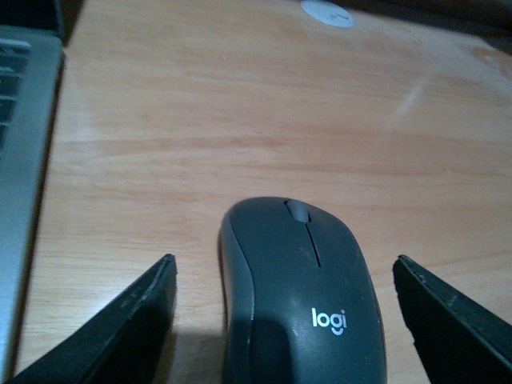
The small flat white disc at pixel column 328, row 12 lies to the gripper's right.
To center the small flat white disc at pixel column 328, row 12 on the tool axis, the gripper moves 80 millimetres right and 70 millimetres up.
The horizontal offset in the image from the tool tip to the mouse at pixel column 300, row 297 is 7 millimetres right.
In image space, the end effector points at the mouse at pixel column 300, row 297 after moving down.
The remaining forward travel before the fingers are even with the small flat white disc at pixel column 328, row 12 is 380 millimetres.
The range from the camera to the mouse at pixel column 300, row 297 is 107 millimetres.
